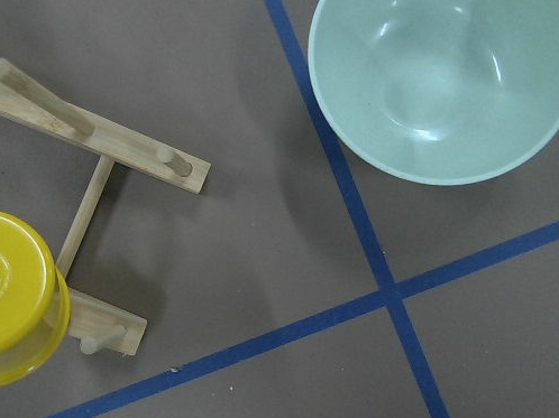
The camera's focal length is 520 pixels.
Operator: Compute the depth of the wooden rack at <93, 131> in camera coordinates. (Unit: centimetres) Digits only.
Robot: 28.8
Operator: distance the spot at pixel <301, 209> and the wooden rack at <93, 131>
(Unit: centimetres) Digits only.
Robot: 12.6
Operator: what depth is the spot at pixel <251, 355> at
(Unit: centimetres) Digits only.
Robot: 30.8
